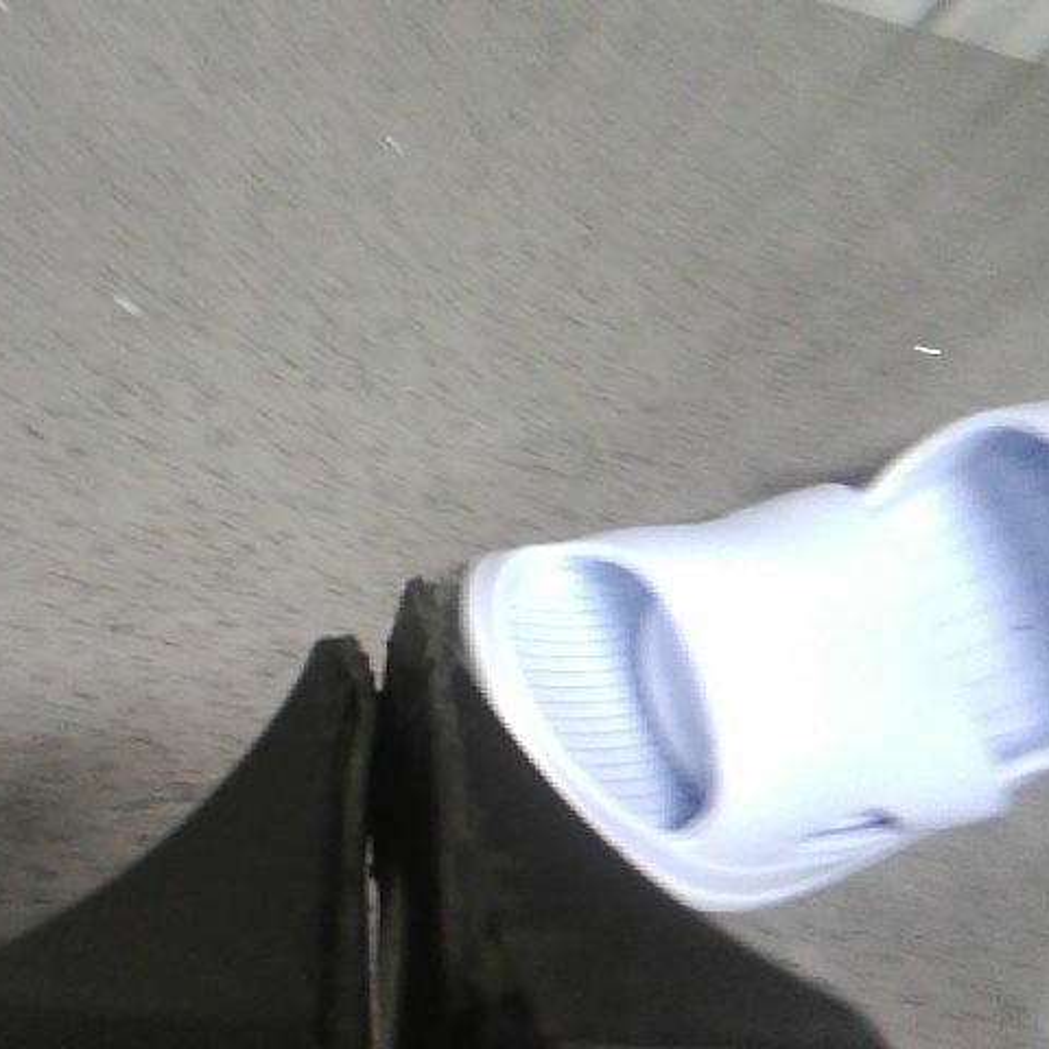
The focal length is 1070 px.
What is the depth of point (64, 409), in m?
0.282
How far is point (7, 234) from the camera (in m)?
0.304
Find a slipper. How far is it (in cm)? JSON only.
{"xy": [814, 678], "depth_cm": 27.1}
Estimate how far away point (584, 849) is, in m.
0.079
